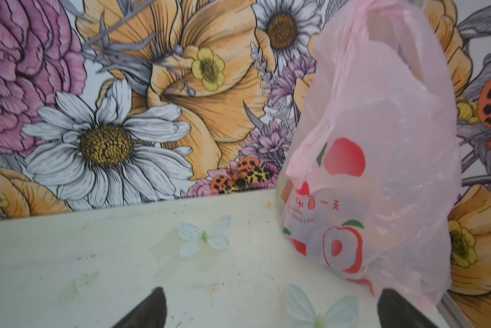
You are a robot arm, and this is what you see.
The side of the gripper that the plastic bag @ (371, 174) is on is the right.
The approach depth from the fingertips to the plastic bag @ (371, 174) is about 5.8 inches.
